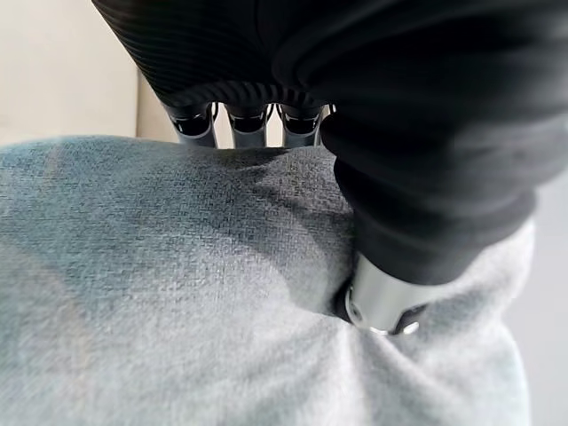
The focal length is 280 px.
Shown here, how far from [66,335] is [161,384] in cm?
3.3

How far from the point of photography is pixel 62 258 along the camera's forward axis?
0.092 metres

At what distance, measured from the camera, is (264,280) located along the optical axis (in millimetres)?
89

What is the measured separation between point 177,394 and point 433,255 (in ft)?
0.275

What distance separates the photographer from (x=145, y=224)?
9.0cm

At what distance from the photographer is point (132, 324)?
0.284 feet

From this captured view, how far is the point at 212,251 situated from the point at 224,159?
3.3 cm

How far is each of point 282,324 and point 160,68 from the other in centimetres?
9.0

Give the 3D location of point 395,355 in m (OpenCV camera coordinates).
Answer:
(0.039, 0.047, 0.103)

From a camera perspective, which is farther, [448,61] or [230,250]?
[230,250]

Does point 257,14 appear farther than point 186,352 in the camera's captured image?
No

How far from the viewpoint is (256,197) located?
0.294 feet

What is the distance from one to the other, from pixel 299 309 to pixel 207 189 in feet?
0.165

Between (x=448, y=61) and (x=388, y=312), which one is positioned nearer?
(x=448, y=61)

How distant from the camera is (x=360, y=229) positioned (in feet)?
0.262

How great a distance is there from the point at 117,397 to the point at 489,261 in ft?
0.433

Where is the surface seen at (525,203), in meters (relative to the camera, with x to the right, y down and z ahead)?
(0.051, -0.006, 0.061)

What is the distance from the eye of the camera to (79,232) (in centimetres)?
9.4

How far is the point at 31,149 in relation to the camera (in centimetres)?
9.9

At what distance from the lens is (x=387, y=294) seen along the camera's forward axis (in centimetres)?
8.3

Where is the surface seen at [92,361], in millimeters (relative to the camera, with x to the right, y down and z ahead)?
(-59, 40, 84)
